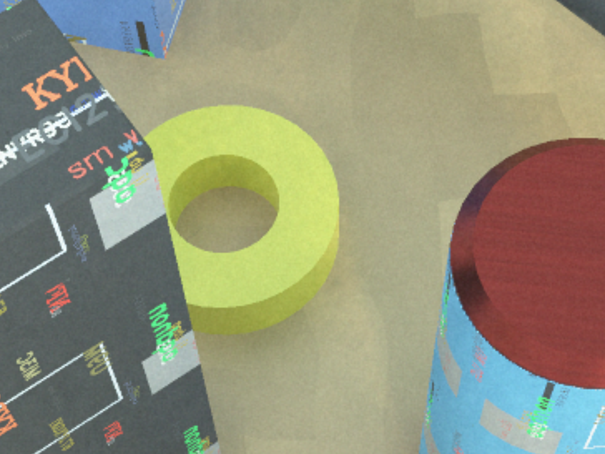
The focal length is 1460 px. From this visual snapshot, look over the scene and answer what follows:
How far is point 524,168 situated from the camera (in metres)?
0.288

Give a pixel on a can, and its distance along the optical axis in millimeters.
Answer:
[565, 340], 271 millimeters

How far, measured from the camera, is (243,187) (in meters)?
0.440

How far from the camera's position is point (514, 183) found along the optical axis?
0.286 meters

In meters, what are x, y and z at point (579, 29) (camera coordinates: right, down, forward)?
(0.086, -0.061, 0.464)

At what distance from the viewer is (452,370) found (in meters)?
0.306

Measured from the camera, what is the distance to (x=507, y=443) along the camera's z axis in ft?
1.012

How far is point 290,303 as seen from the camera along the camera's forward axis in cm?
41.4

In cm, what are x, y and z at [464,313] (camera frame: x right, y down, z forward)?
(3.1, 1.6, 28.0)

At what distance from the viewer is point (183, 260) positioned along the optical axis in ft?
1.341

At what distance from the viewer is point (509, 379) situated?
28.1 centimetres
